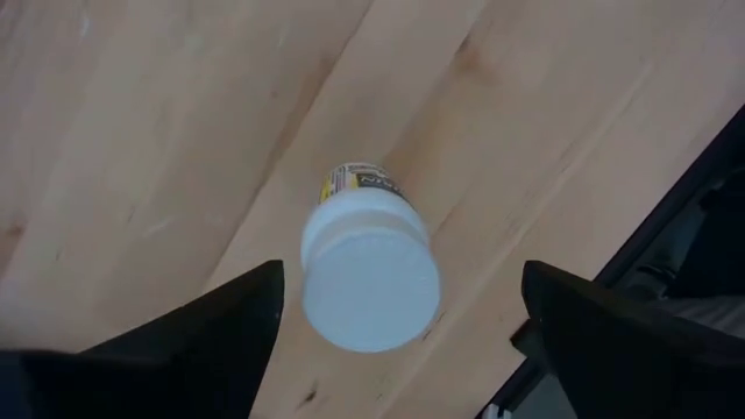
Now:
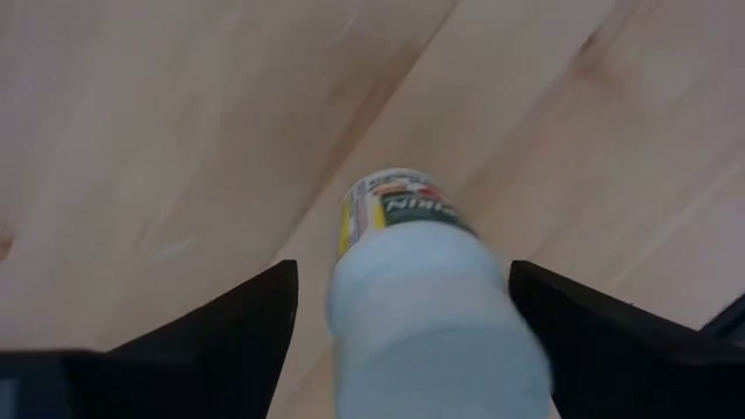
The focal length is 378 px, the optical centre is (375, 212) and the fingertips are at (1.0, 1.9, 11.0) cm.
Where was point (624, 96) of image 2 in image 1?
[500, 82]
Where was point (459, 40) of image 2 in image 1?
[367, 46]
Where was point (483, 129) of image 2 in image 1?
[395, 114]
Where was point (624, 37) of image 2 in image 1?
[490, 40]
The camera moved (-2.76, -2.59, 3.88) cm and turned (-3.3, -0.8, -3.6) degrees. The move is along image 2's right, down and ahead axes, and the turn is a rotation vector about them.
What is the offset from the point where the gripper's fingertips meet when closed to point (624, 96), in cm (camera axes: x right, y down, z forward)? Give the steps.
Same point in image 1: (500, 82)
Lens distortion: small
With the camera's turn undone = (500, 82) rotated by (3.3, 0.8, 3.6) degrees = (517, 65)
Shift in x = 517 - 624 = -107 px
Pixels from centre = 517 - 375 = 142 px
Depth = (focal length * move right - pixels from centre * move ahead) / shift = (378 * (-2.76) - 142 * 3.88) / (-107) = (-1043.28 - 550.96) / (-107) = -1594.24 / (-107) = 14.9 cm
Right of the camera ≈ 10.0 cm
Down from the camera ≈ -4.7 cm
From the fingertips = (right, down, depth) - fingertips = (10.0, -4.7, 14.9) - (1.0, 1.9, 11.0) = (9.0, -6.6, 3.9) cm
Between the fingers? no
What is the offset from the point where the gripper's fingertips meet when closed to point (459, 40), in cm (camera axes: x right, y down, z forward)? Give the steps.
Same point in image 1: (367, 46)
Lens distortion: small
With the camera's turn undone = (367, 46) rotated by (3.3, 0.8, 3.6) degrees = (384, 19)
Shift in x = 384 - 459 = -75 px
Pixels from centre = 384 - 375 = 9 px
Depth = (focal length * move right - pixels from centre * move ahead) / shift = (378 * (-2.76) - 9 * 3.88) / (-75) = (-1043.28 - 34.92) / (-75) = -1078.2 / (-75) = 14.4 cm
Right of the camera = (x - centre x) * depth / focal length = (459 - 375) * 14.4 / 378 = 3.2 cm
Down from the camera = (y - centre y) * depth / focal length = (40 - 212) * 14.4 / 378 = -6.6 cm
From the fingertips = (right, down, depth) - fingertips = (3.2, -6.6, 14.4) - (1.0, 1.9, 11.0) = (2.2, -8.5, 3.4) cm
Between the fingers? no
